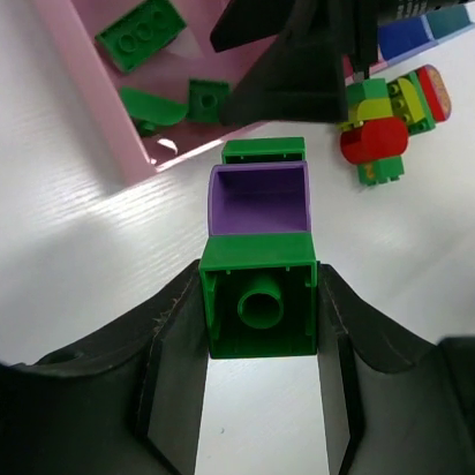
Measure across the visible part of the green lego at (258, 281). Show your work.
Actual size ≈ 3.5 cm
Opposite edges: (257, 234), (261, 356)
Apparent size = √((261 − 257)² + (356 − 234)²) = 122 px
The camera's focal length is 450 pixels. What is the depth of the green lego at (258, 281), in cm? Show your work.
Depth = focal length × actual size / apparent size = 450 × 3.5 / 122 = 12.9 cm
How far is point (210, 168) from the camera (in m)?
0.36
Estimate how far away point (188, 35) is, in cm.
36.1
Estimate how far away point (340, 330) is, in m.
0.09
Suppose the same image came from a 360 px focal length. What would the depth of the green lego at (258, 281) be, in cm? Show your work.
Depth = focal length × actual size / apparent size = 360 × 3.5 / 122 = 10.3 cm
